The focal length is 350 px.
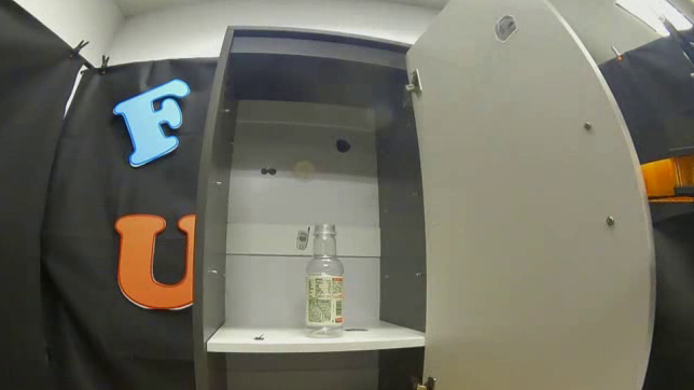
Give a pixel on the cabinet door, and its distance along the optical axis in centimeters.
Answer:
[531, 222], 32.5 centimeters

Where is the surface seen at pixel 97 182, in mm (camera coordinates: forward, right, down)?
(833, -725, -85)

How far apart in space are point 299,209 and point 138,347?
608 mm

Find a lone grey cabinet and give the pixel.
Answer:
(211, 233)

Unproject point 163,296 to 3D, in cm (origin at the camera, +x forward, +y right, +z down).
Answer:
(76.4, -47.7, 28.1)

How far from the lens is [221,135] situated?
56.2cm

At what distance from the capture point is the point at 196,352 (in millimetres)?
377

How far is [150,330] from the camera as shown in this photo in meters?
0.732

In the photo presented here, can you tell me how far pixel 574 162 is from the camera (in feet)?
0.894

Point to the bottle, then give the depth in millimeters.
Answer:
(324,280), 507 millimeters

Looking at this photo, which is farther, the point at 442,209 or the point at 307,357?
the point at 307,357

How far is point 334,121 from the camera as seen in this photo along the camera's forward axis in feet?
2.766

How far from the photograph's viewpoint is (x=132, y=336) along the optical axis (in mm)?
716

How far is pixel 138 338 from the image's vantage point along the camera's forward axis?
71.8 cm

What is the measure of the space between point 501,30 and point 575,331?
39.2 centimetres

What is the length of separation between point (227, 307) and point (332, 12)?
5.806 ft

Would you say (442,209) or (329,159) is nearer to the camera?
(442,209)

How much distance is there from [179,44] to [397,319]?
5.454 feet

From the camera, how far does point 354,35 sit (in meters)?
0.630

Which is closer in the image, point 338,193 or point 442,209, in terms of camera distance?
point 442,209
